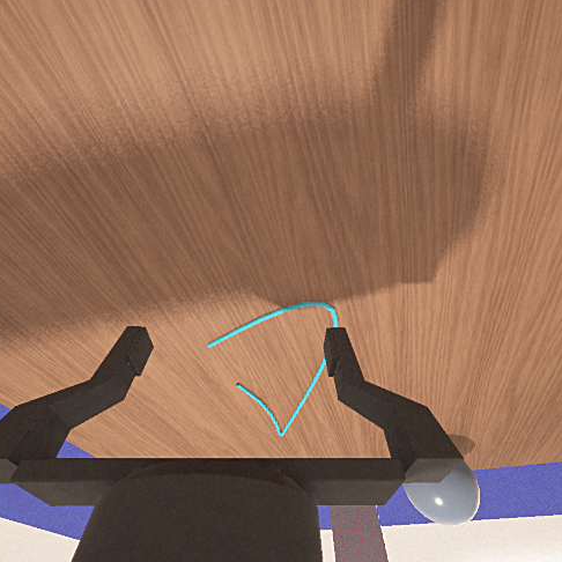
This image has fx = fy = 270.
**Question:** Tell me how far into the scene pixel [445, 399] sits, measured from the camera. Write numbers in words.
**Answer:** Twenty-five centimetres

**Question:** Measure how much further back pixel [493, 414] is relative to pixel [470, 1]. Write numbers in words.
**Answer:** Sixteen centimetres

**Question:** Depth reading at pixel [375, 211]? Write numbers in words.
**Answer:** Fourteen centimetres

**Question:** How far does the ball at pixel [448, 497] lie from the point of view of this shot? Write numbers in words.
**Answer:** Twenty-four centimetres

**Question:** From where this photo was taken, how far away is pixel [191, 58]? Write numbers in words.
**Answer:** Eleven centimetres

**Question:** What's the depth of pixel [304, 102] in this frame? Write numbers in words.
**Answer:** Twelve centimetres

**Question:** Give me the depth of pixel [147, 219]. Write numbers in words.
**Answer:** Fourteen centimetres

